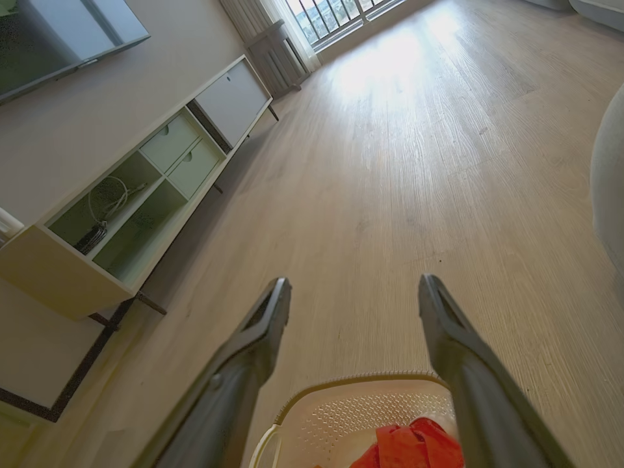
Let me know the depth of the point at <37, 169>.
Approximately 142 centimetres.

the point at <357, 342> or the point at <157, 179> nearer to camera
The point at <357, 342>.

From the point at <37, 169>, how far is the point at <77, 145>?
Approximately 23 centimetres.

depth from camera for the point at <63, 386>
Approximately 131 centimetres.

I'd like to know the distance between the point at <357, 342> and the point at <157, 179>.
Approximately 122 centimetres.

Measure the straight-line distance from the point at <63, 386> to the point at <561, 241>.
Approximately 171 centimetres.

Need depth of the point at <77, 145> from the camera.
Approximately 159 centimetres.

